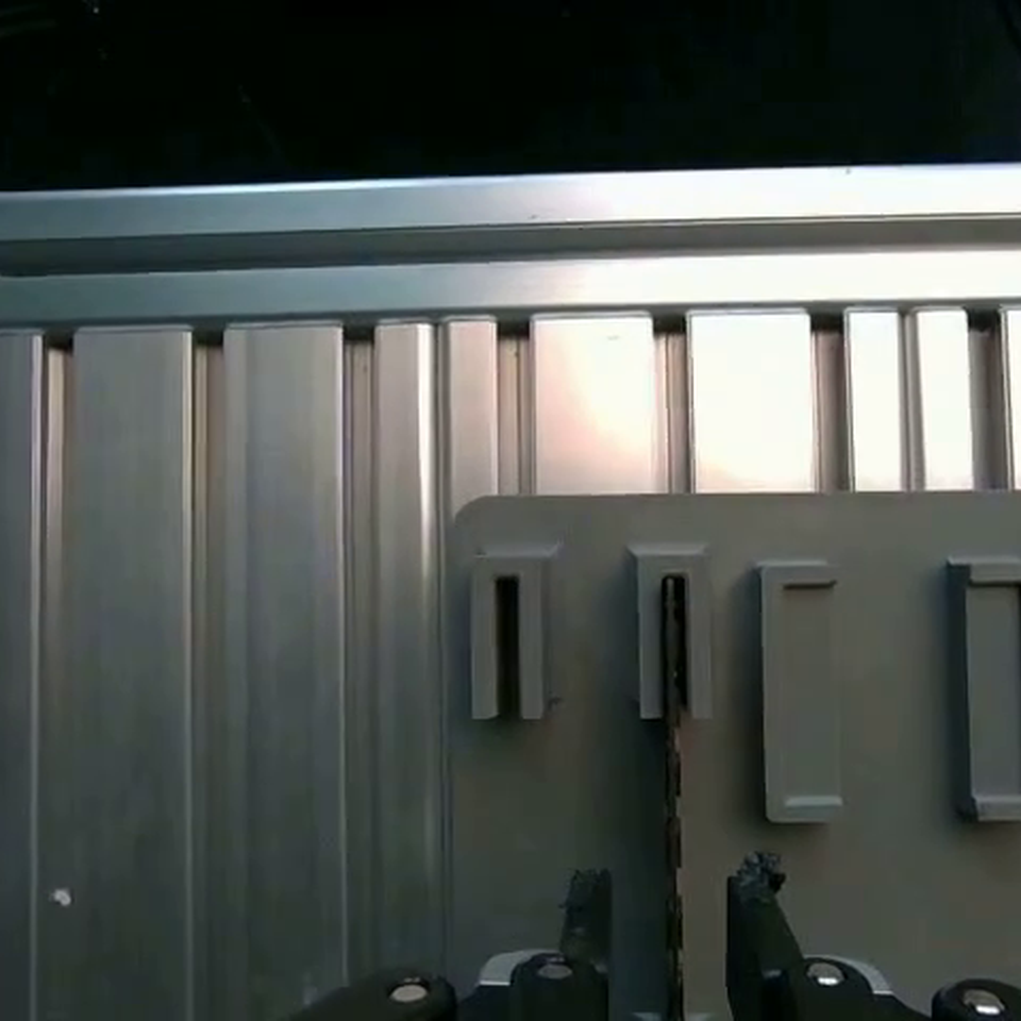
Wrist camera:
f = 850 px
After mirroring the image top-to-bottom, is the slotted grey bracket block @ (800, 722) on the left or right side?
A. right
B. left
A
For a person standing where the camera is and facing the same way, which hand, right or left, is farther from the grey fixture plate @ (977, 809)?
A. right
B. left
B
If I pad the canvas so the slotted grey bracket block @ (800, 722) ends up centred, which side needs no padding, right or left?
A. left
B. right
A
